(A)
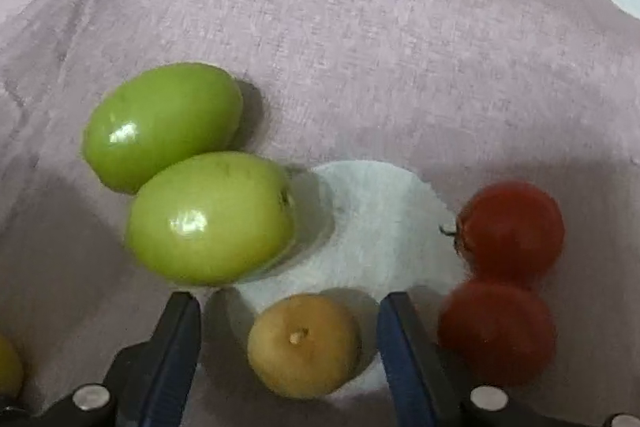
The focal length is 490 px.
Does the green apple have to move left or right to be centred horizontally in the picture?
right
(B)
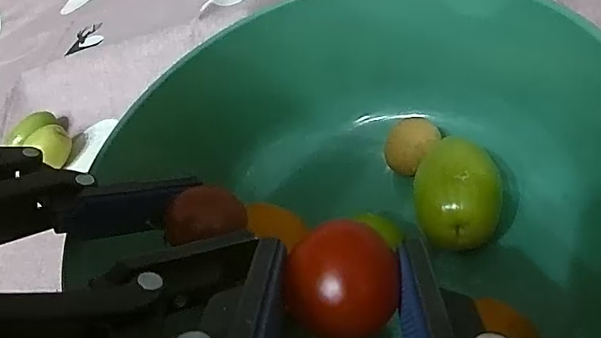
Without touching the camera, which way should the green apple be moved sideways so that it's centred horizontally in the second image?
left
